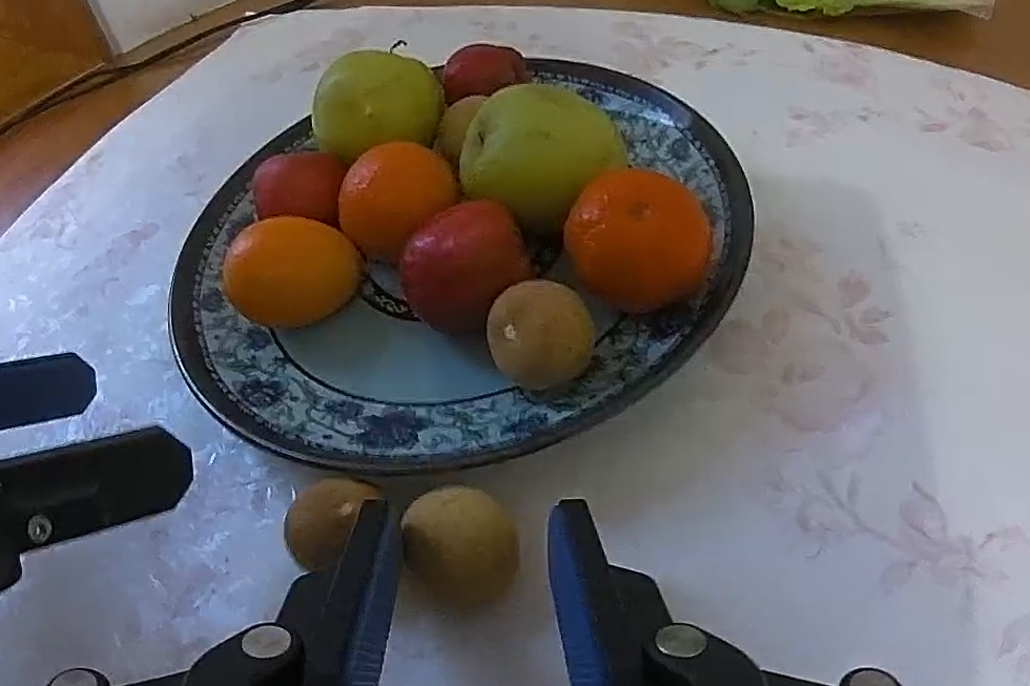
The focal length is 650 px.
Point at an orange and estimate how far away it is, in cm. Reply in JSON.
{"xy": [636, 233], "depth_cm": 14.2}
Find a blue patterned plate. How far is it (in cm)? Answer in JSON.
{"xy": [368, 390], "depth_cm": 16.6}
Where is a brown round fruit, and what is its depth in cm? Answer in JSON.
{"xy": [321, 518], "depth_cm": 12.8}
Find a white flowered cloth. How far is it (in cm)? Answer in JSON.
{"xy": [992, 437], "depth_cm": 12.5}
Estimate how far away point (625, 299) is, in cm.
15.0
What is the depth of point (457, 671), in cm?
12.3
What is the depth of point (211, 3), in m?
0.460
